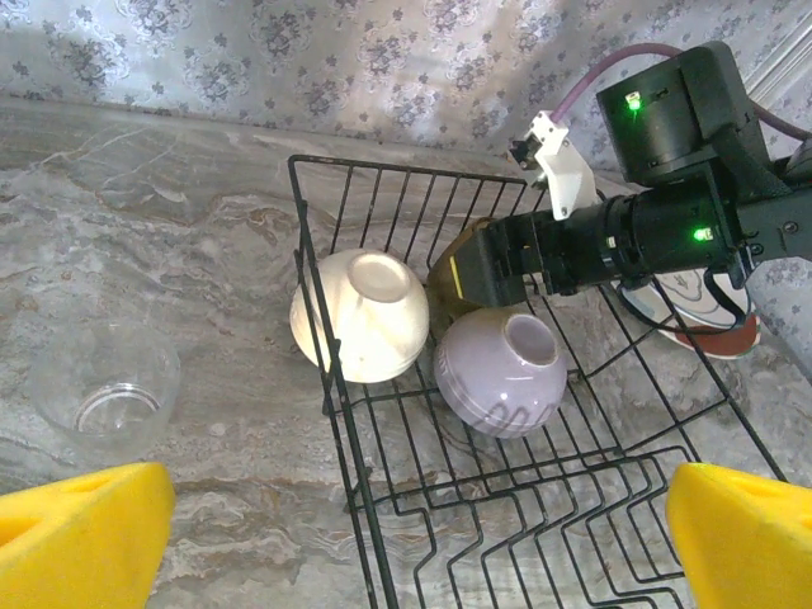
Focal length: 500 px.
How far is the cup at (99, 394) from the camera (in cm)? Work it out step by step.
Actual span ≈ 9.3 cm
Edge pixels: (61, 433), (160, 334)
Span in pixels = √((160 − 61)² + (433 − 334)²) = 140 px
Depth = focal length × actual span / span in pixels = 500 × 9.3 / 140 = 33.2 cm
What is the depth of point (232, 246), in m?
0.455
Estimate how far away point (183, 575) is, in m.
0.300
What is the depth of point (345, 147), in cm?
60.2
